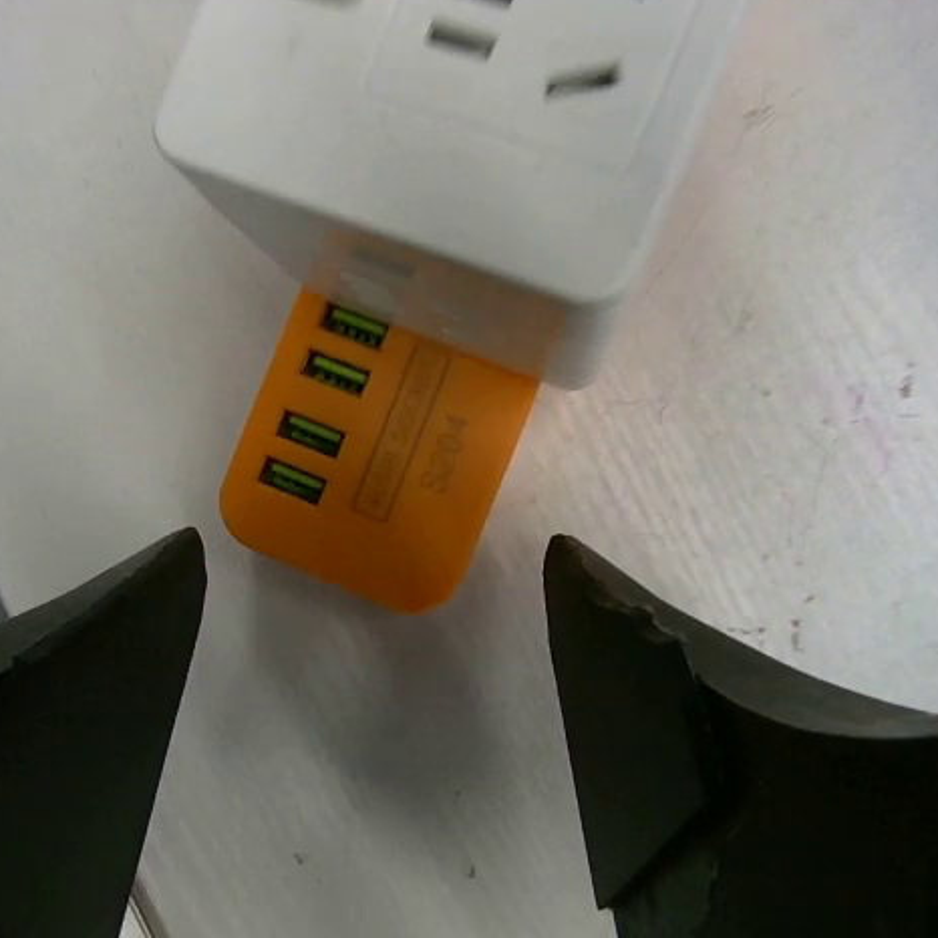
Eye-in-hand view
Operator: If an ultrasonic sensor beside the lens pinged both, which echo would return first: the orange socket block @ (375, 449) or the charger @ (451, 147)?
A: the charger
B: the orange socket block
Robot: A
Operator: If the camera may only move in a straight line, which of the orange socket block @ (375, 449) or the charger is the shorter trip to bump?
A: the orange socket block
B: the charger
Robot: B
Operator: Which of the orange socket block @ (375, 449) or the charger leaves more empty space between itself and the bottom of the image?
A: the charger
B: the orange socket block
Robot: A
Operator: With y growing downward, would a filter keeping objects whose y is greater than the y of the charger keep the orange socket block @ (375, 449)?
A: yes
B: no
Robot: A
